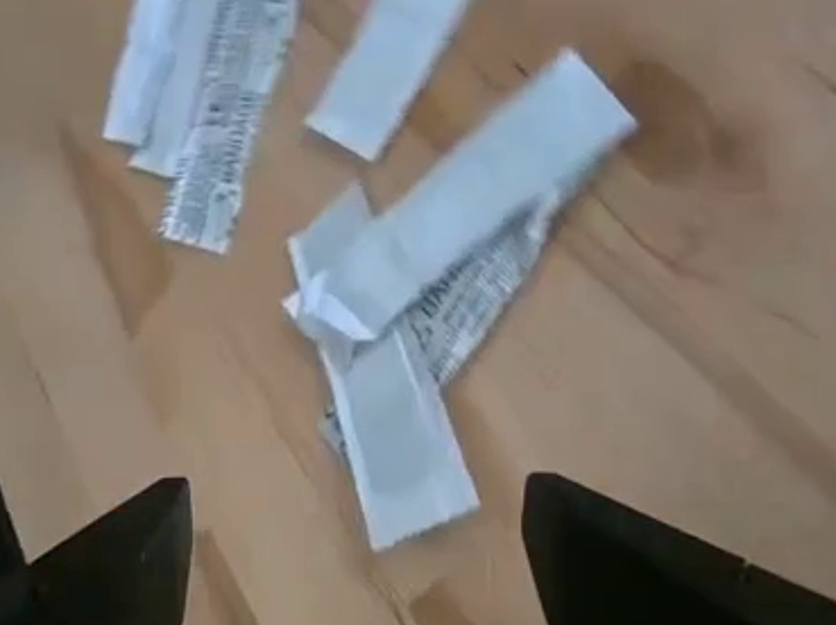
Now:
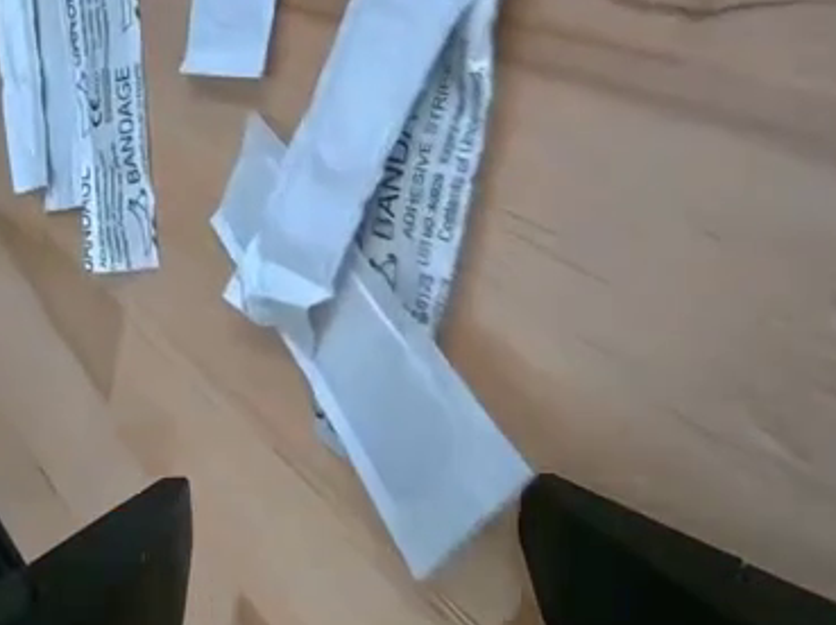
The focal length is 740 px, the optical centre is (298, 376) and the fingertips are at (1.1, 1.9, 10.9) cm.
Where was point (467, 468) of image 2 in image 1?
[437, 488]
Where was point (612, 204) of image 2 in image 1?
[586, 358]
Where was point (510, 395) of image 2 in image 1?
[478, 451]
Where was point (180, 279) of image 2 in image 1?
[241, 272]
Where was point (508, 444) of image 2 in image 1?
[470, 483]
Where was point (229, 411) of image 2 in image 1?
[248, 386]
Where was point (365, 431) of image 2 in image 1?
[366, 440]
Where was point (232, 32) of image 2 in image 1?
[360, 117]
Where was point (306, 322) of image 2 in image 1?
[349, 349]
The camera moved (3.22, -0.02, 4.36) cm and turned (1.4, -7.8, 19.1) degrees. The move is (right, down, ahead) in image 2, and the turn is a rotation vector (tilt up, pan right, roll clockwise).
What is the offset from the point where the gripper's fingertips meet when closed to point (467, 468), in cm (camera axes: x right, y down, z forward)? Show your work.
In image 1: (437, 488)
Lens distortion: small
Corrected for the turn = (437, 488) rotated by (-1.4, 7.8, -19.1) degrees = (577, 440)
Disparity in x = 577 - 467 = 110 px
Pixels from centre = 577 - 298 = 279 px
Depth = (focal length · move right - pixels from centre · move ahead) / disparity = (740 · 3.22 - 279 · 4.36) / 110 = (2382.8 - 1216.44) / 110 = 1166.36 / 110 = 10.6 cm
Right of the camera = (x - centre x) · depth / focal length = (467 - 298) · 10.6 / 740 = 2.4 cm
Down from the camera = (y - centre y) · depth / focal length = (468 - 376) · 10.6 / 740 = 1.3 cm
Offset = (right, down, depth) - fingertips = (2.4, 1.3, 10.6) - (1.1, 1.9, 10.9) = (1.3, -0.6, -0.3) cm
Would the fingertips close on that exact spot? yes
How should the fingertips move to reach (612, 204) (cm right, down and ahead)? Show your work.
In image 1: (586, 358)
Lens distortion: small
Corrected for the turn = (586, 358) rotated by (-1.4, 7.8, -19.1) degrees = (686, 259)
Disparity in x = 686 - 612 = 74 px
Pixels from centre = 686 - 298 = 388 px
Depth = (focal length · move right - pixels from centre · move ahead) / disparity = (740 · 3.22 - 388 · 4.36) / 74 = (2382.8 - 1691.68) / 74 = 691.12 / 74 = 9.3 cm
Right of the camera = (x - centre x) · depth / focal length = (612 - 298) · 9.3 / 740 = 3.9 cm
Down from the camera = (y - centre y) · depth / focal length = (204 - 376) · 9.3 / 740 = -2.2 cm
Offset = (right, down, depth) - fingertips = (3.9, -2.2, 9.3) - (1.1, 1.9, 10.9) = (2.8, -4.1, -1.6) cm
Would the fingertips close on that exact spot? no
